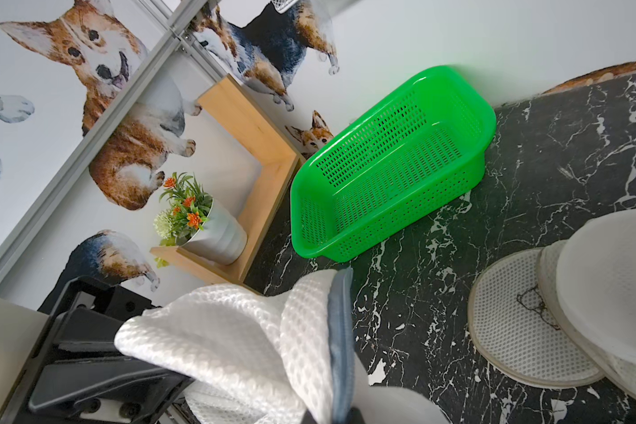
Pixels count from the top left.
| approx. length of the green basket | 37.8 centimetres |
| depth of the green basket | 63.2 centimetres |
